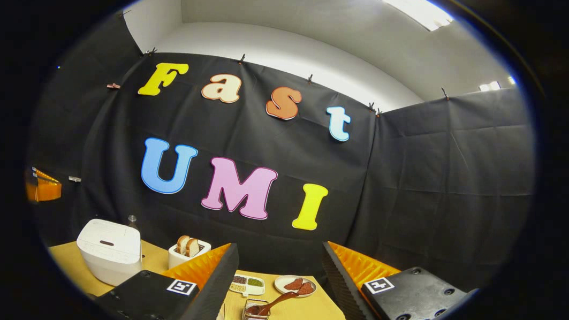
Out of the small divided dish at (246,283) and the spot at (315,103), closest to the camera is the small divided dish at (246,283).
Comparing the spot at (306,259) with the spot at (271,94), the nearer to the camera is the spot at (306,259).
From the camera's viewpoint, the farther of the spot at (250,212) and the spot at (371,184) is the spot at (371,184).
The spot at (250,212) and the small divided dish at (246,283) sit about 41.9 centimeters from each other.
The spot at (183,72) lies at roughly 87.2 centimeters from the camera.
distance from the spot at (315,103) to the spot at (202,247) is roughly 115.5 centimeters
